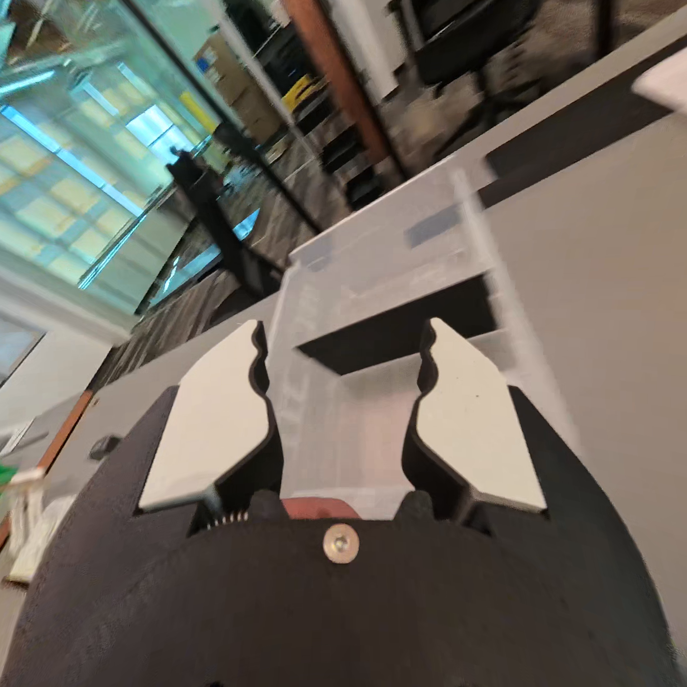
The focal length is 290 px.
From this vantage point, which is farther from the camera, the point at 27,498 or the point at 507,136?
the point at 27,498

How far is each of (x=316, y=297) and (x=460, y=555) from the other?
0.354 m

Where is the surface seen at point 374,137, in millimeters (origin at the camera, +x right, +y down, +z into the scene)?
(248, -1633, 2285)

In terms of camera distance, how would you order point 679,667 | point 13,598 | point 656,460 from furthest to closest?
point 13,598 → point 656,460 → point 679,667

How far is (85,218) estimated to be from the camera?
15.322 feet

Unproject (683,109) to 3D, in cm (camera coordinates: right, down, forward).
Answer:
(32.4, -22.2, 27.4)

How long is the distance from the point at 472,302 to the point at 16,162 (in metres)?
6.724

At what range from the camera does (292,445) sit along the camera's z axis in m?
0.280

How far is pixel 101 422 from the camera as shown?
0.950m

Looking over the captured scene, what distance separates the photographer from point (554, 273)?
26.5cm

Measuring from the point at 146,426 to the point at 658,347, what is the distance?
29.0 cm

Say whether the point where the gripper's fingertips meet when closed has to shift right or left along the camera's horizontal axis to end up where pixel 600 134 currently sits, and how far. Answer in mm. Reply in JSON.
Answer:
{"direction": "right", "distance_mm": 284}

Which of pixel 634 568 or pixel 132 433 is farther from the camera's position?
pixel 132 433

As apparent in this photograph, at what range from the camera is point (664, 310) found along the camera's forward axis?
0.669 ft

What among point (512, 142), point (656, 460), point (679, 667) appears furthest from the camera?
point (512, 142)

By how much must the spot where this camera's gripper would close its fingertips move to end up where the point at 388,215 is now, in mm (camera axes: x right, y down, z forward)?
(50, -134, 183)

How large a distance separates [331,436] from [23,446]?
1.701m

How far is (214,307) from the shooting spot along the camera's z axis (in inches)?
115.12

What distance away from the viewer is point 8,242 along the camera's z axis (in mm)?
3762

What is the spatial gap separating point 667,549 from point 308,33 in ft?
8.922

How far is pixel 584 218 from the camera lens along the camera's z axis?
0.906ft

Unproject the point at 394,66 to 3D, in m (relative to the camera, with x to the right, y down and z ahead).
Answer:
(0.584, -3.169, 3.300)

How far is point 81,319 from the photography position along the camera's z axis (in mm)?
3942

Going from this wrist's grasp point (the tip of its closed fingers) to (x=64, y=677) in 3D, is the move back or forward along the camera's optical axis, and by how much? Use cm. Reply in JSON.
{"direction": "back", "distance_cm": 10.6}

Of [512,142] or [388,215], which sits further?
[512,142]

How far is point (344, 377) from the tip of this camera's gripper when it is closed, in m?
0.211

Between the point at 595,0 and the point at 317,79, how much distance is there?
475.4cm
